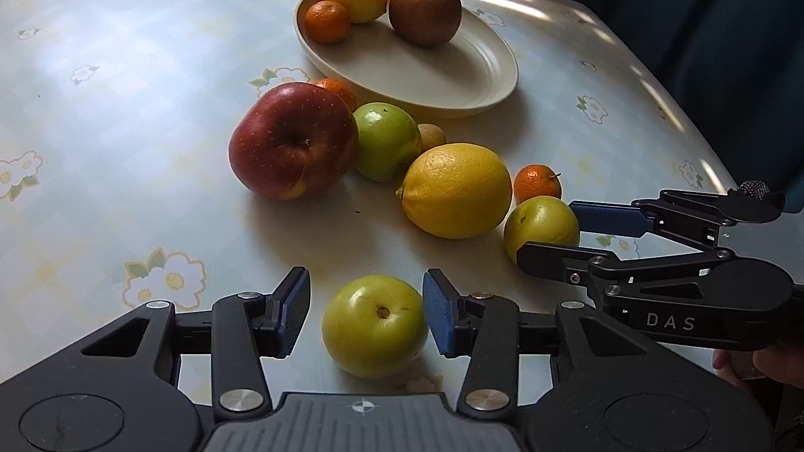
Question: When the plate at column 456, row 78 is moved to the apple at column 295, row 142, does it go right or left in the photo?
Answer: Left.

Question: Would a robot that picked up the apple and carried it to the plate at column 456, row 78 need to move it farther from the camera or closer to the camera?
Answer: Farther.

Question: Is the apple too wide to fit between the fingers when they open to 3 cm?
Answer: Yes.

